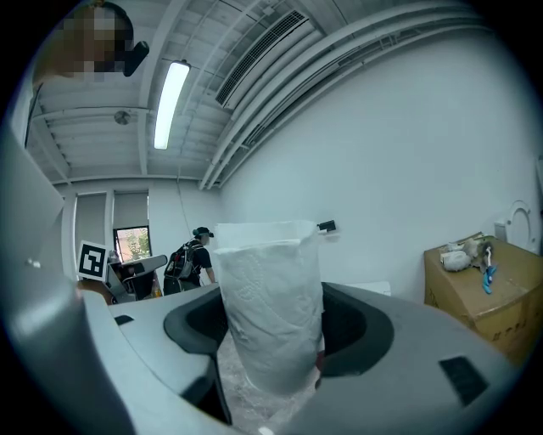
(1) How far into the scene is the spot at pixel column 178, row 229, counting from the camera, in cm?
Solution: 231.0 cm
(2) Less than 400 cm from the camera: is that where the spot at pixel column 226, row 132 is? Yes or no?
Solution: yes
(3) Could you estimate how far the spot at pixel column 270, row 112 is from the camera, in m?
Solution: 1.485 m
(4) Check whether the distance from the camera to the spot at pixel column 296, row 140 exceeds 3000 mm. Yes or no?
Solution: no
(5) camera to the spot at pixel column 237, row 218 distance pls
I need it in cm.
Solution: 260.1 cm
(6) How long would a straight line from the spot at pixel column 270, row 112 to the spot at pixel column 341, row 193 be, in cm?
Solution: 144.0 cm
